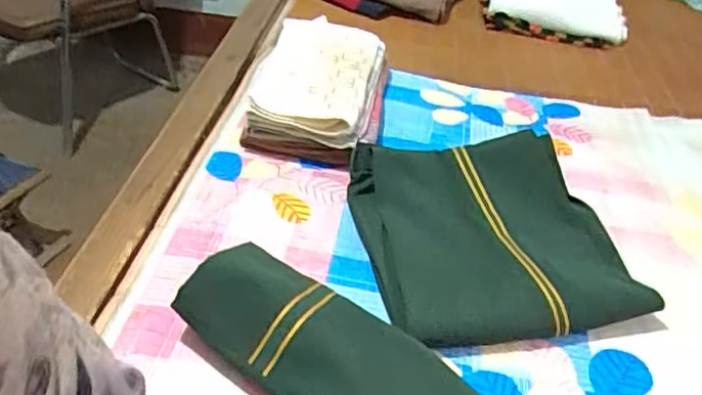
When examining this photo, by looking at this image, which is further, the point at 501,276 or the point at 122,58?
the point at 122,58

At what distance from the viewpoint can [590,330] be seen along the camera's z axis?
70.0cm

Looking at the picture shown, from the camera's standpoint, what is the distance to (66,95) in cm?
232.8

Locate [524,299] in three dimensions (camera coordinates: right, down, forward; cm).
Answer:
(19.7, 11.5, 69.2)

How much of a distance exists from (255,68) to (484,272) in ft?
1.844

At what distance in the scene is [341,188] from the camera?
854 mm

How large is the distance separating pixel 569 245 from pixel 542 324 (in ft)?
0.407

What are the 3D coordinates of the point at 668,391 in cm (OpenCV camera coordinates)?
(33.9, 20.7, 65.2)

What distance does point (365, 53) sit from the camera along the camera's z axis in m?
1.014

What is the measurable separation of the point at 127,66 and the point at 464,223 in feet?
6.945

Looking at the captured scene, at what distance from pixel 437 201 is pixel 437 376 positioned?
0.275 meters

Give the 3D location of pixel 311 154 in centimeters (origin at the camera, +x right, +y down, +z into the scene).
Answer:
(-5.8, -6.3, 89.2)

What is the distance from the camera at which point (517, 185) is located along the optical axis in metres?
0.819

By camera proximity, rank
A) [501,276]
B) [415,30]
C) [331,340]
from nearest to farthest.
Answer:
[331,340] < [501,276] < [415,30]

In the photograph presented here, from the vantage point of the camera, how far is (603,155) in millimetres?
990

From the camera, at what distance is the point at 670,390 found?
655mm

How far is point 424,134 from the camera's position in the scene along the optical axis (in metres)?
1.007

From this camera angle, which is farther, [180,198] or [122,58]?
[122,58]

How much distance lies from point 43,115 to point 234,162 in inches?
72.60

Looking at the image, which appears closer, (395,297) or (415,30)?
(395,297)

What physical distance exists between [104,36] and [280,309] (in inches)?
87.27

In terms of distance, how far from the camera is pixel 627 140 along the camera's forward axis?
1020mm

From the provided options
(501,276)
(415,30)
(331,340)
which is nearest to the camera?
(331,340)
